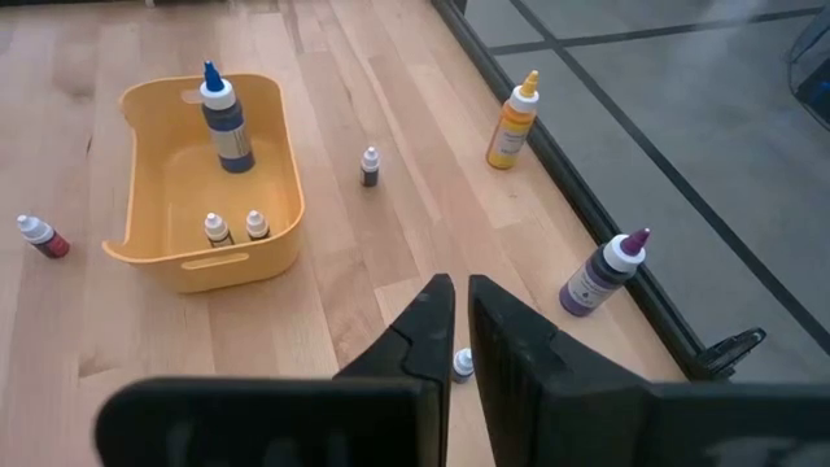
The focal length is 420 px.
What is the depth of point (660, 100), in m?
2.026
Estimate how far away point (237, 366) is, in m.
0.332
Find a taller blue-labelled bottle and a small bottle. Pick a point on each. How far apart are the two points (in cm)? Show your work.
Taller blue-labelled bottle: pixel (221, 104), depth ≈ 37.4 cm
Small bottle: pixel (42, 235), depth ≈ 34.5 cm
Difference across the image ≈ 17.9 cm
Depth difference = 37.4 - 34.5 = 2.9 cm
Distance = √(difference across the image² + depth difference²) = √(17.9² + 2.9²) = 18.1 cm
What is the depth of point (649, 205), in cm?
161.1
